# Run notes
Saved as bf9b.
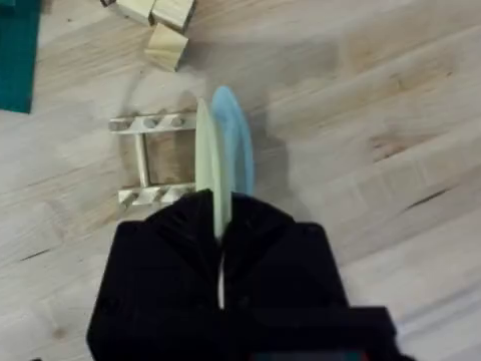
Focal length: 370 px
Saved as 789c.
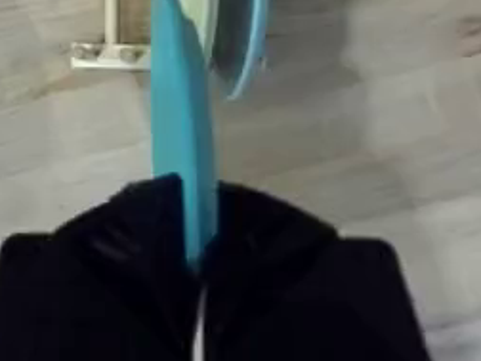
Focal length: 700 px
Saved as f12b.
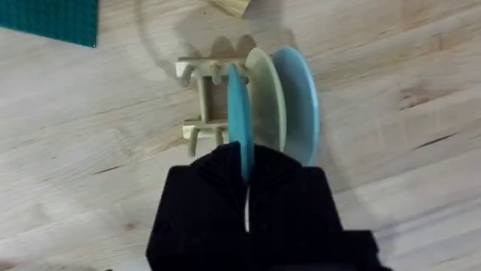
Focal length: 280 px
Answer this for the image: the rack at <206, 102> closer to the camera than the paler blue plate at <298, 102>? No
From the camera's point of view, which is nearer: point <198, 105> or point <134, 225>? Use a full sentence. Of point <198, 105> and point <134, 225>, the lower depth value goes to point <198, 105>.
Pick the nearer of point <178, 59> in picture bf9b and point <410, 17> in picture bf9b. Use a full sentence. Between point <178, 59> in picture bf9b and point <410, 17> in picture bf9b, the one more in the foreground is point <178, 59> in picture bf9b.
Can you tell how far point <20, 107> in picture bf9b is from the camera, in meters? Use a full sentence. The camera depth at point <20, 107> in picture bf9b is 0.333 m.
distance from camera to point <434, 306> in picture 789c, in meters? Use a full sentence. The camera sees point <434, 306> in picture 789c at a depth of 0.499 m.
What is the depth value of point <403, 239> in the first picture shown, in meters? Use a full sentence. The estimated depth of point <403, 239> in the first picture shown from the camera is 0.404 m.
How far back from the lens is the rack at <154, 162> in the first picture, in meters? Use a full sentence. The photo places the rack at <154, 162> in the first picture at a depth of 0.356 m.
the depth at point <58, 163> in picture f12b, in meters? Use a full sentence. The camera is separated from point <58, 163> in picture f12b by 0.313 m.
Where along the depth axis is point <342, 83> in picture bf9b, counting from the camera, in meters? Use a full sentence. The camera is separated from point <342, 83> in picture bf9b by 0.375 m.
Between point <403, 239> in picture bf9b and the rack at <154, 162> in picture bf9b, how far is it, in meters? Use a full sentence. The straight-line distance between the rack at <154, 162> in picture bf9b and point <403, 239> in picture bf9b is 0.274 m.
